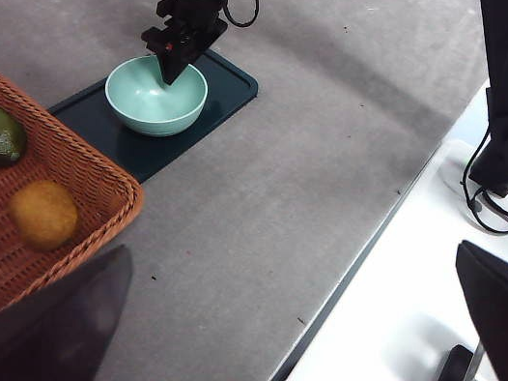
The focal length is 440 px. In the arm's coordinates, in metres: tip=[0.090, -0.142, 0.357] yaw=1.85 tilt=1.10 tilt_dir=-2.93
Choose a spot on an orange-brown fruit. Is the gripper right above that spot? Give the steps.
Orange-brown fruit: at (43, 216)
Going straight down, the gripper lands: below the picture
Error right in the picture ≈ -0.209 m
Error up in the picture ≈ 0.175 m
Picture right, in the arm's axes = (cos(yaw), sin(yaw)) = (cos(1.85), sin(1.85)) = (-0.276, 0.961)
Picture up, in the arm's axes = (-sin(yaw), cos(yaw)) = (-0.961, -0.276)
Move = error right × picture right + error up × picture up = -0.209 × (-0.276, 0.961) + 0.175 × (-0.961, -0.276) = (-0.110, -0.249) m
New position = tip + move = (0.090, -0.142) + (-0.110, -0.249) = (-0.020, -0.391) m
Distance to move = √((-0.110)² + (-0.249)²) = 0.272 m
Lined up (within 0.02 m)? 0.272 ≥ 0.02, so no
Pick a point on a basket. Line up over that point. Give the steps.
Basket: at (68, 179)
Going straight down, the gripper lands: below the picture
Error right in the picture ≈ -0.216 m
Error up in the picture ≈ 0.244 m
Picture right, in the arm's axes = (cos(yaw), sin(yaw)) = (cos(1.85), sin(1.85)) = (-0.276, 0.961)
Picture up, in the arm's axes = (-sin(yaw), cos(yaw)) = (-0.961, -0.276)
Move = error right × picture right + error up × picture up = -0.216 × (-0.276, 0.961) + 0.244 × (-0.961, -0.276) = (-0.175, -0.275) m
New position = tip + move = (0.090, -0.142) + (-0.175, -0.275) = (-0.085, -0.417) m
Distance to move = √((-0.175)² + (-0.275)²) = 0.326 m
Lined up before moving (within 0.02 m)? 0.326 ≥ 0.02, so no
